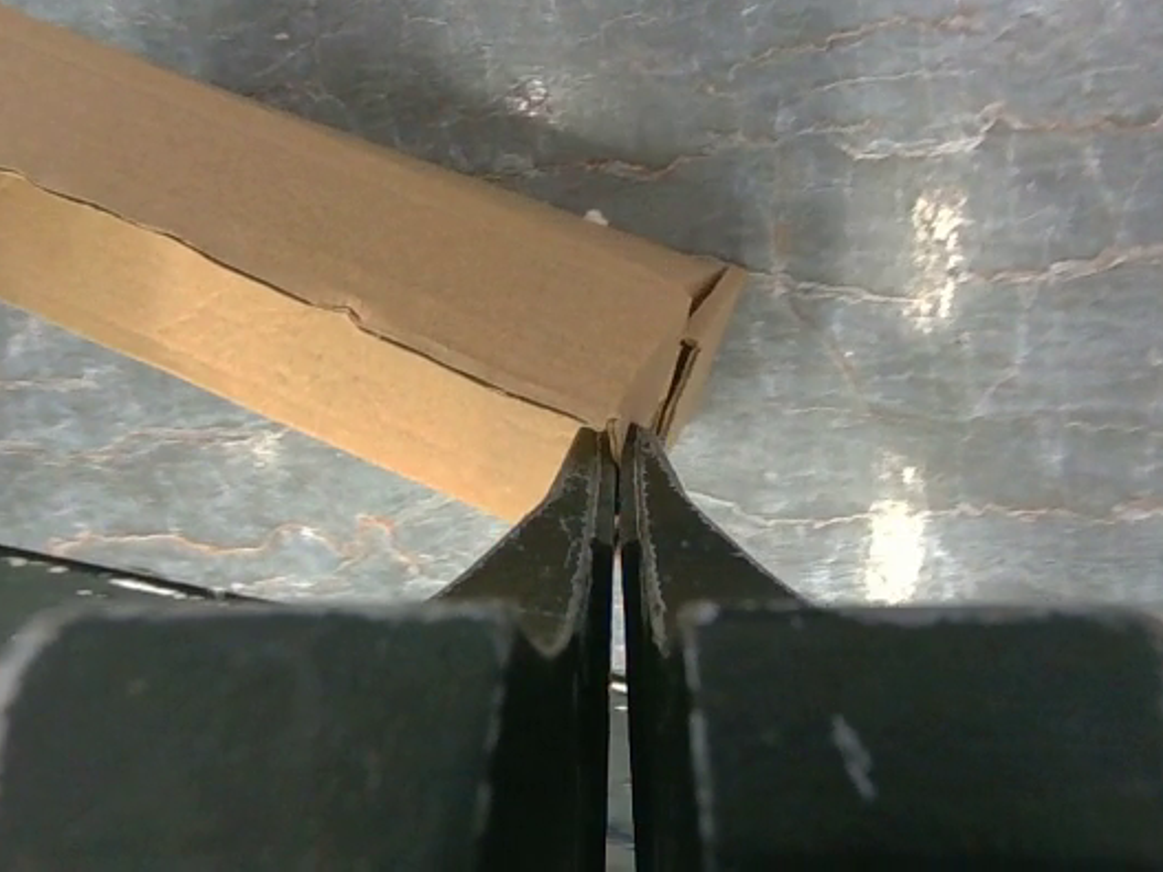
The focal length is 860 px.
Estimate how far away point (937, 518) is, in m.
0.251
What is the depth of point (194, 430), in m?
0.304
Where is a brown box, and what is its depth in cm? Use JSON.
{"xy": [399, 309], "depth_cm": 15.0}
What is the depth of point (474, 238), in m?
0.160
